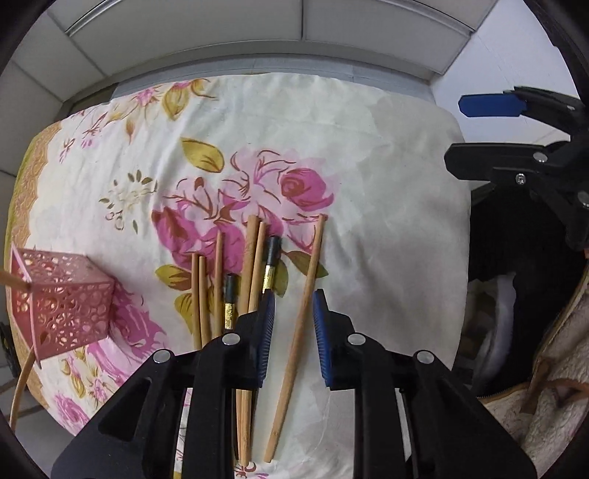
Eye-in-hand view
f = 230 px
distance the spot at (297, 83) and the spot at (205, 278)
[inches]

7

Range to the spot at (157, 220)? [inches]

7

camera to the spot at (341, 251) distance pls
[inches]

6

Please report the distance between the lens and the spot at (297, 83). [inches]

7

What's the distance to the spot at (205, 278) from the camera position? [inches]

6

